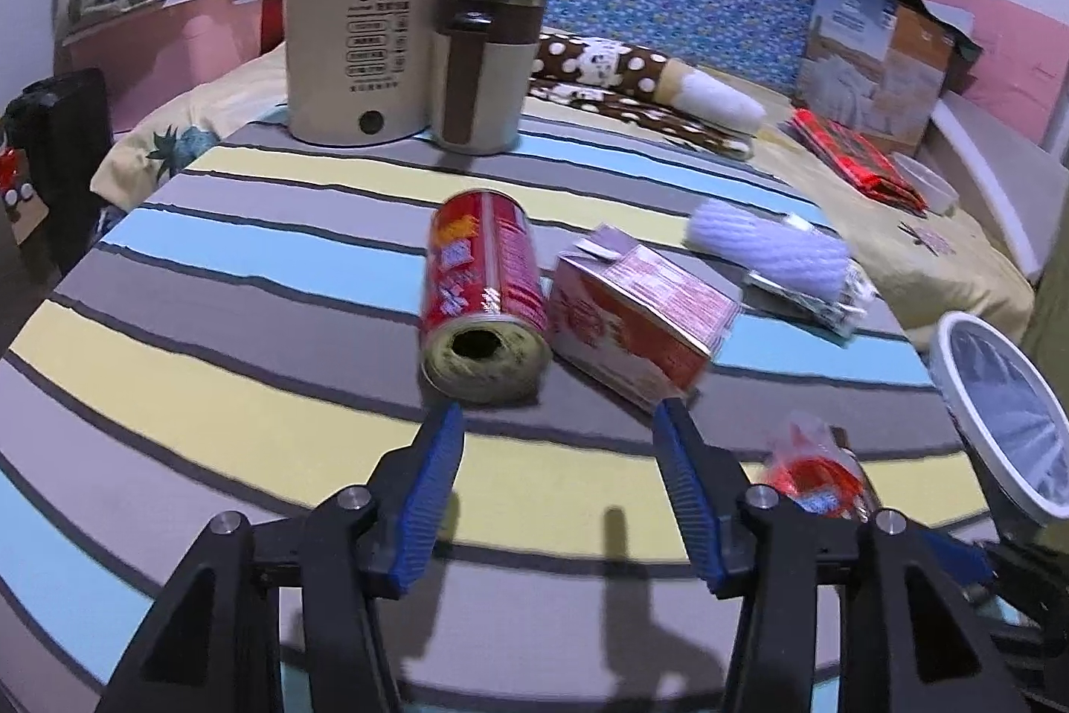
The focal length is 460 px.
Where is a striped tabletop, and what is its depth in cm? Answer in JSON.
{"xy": [195, 378], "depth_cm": 14.7}
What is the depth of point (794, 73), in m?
1.333
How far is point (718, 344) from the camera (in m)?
0.160
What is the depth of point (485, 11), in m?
0.273
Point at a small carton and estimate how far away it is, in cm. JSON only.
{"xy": [641, 322], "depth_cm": 16.8}
